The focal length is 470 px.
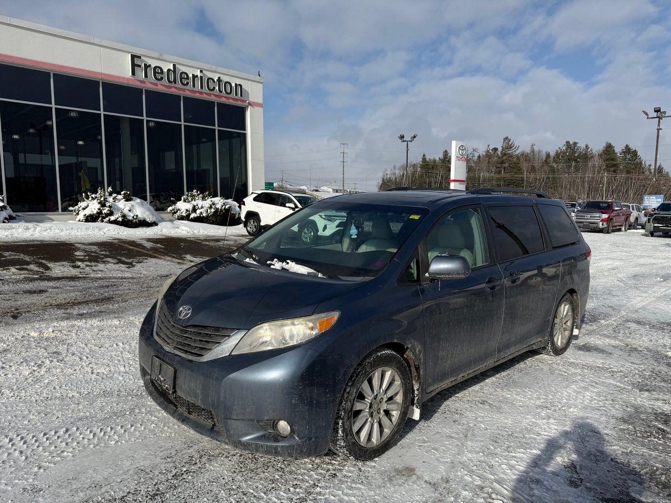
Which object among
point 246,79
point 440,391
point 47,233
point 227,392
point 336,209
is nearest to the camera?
point 227,392

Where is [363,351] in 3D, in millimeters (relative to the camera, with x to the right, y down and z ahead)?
(164, 597, 2799)

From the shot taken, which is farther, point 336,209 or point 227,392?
point 336,209

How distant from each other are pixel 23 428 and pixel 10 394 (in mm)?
636

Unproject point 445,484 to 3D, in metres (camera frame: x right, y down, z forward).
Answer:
(0.64, 1.35, 2.73)

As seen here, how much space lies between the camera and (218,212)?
1897cm

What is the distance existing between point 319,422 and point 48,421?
6.51 ft

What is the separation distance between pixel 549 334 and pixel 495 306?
1382 mm

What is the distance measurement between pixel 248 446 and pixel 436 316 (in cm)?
152

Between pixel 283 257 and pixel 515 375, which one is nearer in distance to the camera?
pixel 283 257

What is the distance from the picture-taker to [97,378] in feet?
13.1

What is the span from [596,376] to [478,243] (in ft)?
6.27

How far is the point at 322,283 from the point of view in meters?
3.05

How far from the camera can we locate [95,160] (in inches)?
737

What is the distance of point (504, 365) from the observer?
15.7 ft

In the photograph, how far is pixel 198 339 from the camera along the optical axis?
9.23 ft

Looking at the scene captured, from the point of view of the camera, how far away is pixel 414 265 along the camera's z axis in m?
3.33

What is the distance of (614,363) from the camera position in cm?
486

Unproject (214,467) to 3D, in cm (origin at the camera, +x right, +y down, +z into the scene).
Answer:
(-72, 129, 280)

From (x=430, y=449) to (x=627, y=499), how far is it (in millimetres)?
1116

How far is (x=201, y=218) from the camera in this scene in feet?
62.1

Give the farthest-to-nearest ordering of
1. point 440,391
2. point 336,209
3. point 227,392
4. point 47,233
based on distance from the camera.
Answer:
point 47,233 → point 336,209 → point 440,391 → point 227,392
